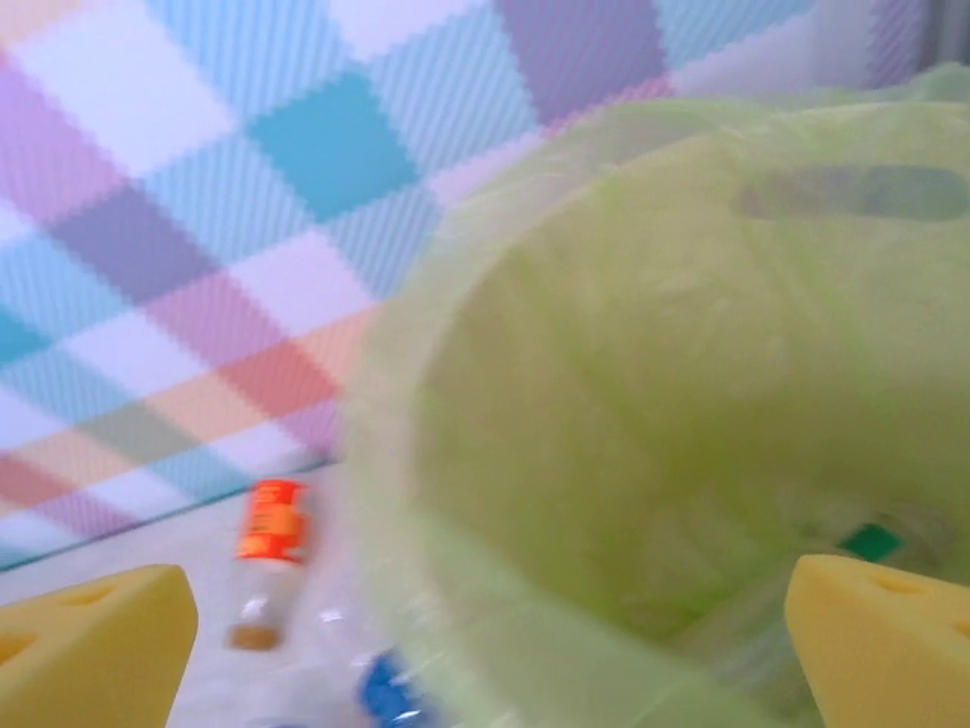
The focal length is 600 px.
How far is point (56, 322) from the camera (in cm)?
48.4
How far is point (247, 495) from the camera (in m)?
0.668
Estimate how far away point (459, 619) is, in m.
0.177
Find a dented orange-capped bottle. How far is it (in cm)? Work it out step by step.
Pixel: (275, 539)
Edge pixels: (252, 648), (287, 477)
Size in pixels = √((287 − 252)² + (648 − 477)²) = 175 px
Real size ≈ 15.1 cm
Distance from the camera = focal length × real size ÷ size in pixels = 600 × 15.1 ÷ 175 = 51.8 cm
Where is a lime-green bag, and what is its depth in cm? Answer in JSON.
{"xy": [669, 364], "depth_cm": 35.6}
